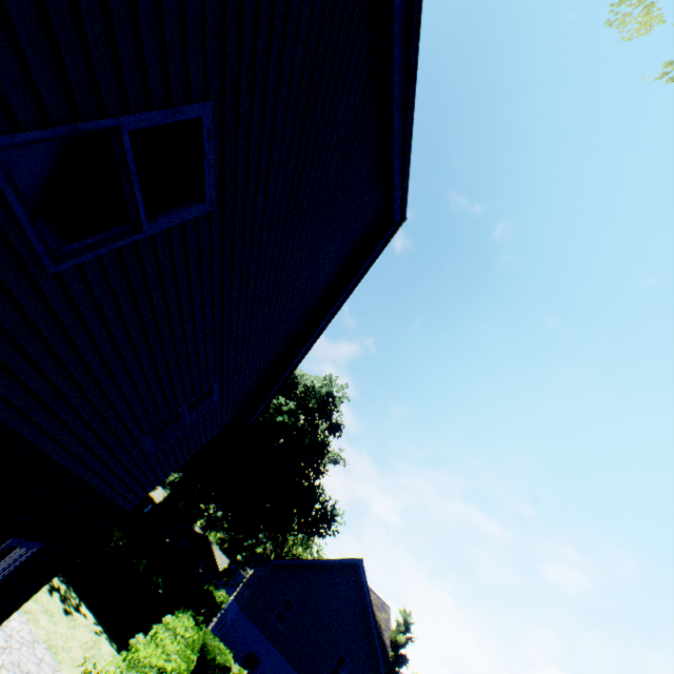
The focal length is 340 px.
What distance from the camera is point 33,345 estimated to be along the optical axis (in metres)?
2.95

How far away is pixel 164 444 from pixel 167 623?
7.91 metres

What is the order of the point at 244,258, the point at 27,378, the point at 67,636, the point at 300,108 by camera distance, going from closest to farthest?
the point at 27,378 < the point at 300,108 < the point at 244,258 < the point at 67,636

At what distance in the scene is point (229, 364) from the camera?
668 cm

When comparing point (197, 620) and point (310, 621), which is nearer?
point (197, 620)

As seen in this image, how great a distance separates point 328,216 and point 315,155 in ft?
4.87

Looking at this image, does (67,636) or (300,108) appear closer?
(300,108)

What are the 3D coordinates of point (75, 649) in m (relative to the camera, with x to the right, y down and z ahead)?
(-8.24, 9.84, 10.62)

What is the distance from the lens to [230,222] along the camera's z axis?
394 cm

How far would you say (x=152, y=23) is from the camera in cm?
212

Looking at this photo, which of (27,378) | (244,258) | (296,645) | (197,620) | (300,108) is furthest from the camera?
(296,645)

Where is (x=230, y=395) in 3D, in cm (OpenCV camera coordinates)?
(-251, 137, 792)

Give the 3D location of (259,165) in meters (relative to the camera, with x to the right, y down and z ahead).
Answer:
(-0.85, -1.88, 3.71)

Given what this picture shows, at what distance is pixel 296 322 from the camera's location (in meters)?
8.29

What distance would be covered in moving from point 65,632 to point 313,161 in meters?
16.0

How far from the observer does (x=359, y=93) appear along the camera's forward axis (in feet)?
14.0

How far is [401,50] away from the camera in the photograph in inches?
145

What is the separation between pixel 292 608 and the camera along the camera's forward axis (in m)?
31.7

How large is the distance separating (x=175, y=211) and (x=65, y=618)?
51.9 feet

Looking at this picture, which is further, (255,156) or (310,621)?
(310,621)

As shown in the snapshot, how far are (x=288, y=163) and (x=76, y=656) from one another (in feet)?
50.4

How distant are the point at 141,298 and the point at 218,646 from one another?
19.6m

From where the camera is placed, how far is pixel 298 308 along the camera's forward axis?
7715 millimetres
